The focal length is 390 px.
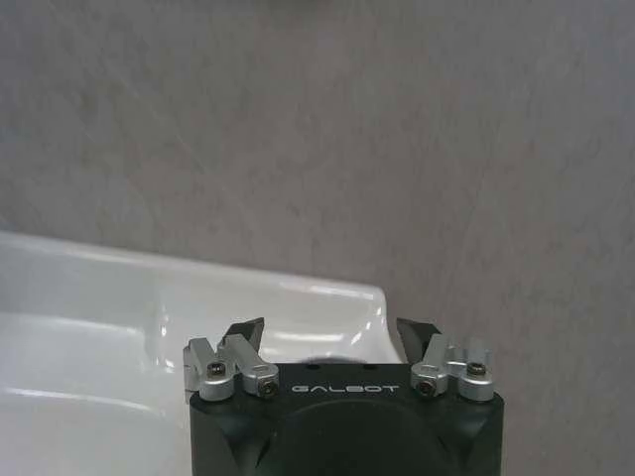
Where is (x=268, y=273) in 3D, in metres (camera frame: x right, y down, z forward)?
(-0.044, 0.033, 0.388)

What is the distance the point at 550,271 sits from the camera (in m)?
0.444

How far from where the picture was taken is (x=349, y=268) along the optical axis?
40.7 cm

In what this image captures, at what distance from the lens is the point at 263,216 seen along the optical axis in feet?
1.229

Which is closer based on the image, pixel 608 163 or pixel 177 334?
pixel 177 334

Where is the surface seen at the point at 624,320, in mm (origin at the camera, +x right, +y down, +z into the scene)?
(395, 102, 483)

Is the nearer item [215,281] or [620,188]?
[215,281]

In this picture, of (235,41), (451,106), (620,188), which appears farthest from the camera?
(620,188)

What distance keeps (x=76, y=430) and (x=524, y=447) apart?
0.560m

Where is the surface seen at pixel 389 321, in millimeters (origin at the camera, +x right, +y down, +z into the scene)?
(87, 92, 436)

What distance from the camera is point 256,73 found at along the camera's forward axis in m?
0.333

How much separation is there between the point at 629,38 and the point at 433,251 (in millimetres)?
277

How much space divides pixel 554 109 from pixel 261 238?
320 millimetres

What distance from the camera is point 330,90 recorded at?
34.7 cm

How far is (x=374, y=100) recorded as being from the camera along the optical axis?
35.5 cm

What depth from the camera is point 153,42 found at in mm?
315

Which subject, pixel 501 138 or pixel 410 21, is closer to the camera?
pixel 410 21

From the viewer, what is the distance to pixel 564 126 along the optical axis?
1.280 ft

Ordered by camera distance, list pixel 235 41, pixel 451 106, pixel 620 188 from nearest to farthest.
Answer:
pixel 235 41, pixel 451 106, pixel 620 188

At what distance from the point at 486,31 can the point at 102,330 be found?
1.466ft

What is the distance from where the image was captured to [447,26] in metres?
0.344

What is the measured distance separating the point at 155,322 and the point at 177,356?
0.122 feet

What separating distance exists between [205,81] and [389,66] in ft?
0.536
